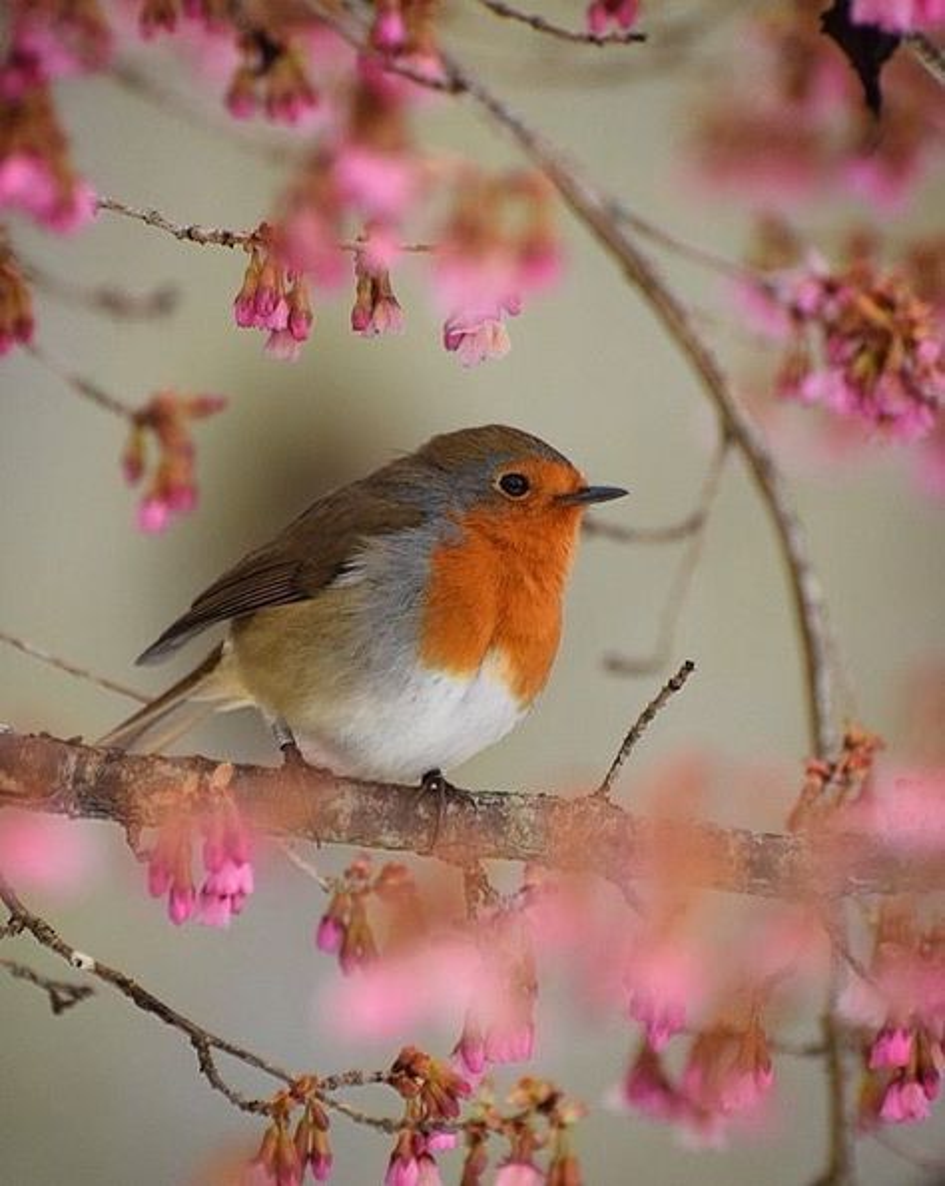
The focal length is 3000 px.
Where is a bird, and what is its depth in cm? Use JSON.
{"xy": [391, 612], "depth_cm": 67.4}
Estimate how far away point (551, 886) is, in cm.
59.7
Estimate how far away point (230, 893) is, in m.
0.561
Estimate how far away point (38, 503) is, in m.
0.904
